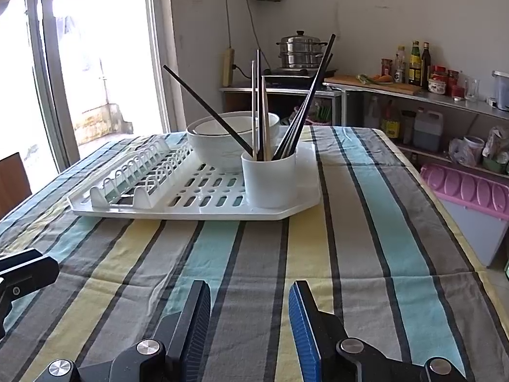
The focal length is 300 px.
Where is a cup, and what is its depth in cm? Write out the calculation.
Position in the image: (269, 181)
Endpoints: (244, 180), (296, 180)
Size in pixels = 296 − 244 = 52 px
True size ≈ 6.4 cm
Depth = focal length × true size / size in pixels = 300 × 6.4 / 52 = 36.9 cm
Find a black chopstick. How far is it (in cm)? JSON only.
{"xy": [245, 146], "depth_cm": 37.8}
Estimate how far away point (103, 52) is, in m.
2.404
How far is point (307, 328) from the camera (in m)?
0.089
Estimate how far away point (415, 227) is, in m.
0.323
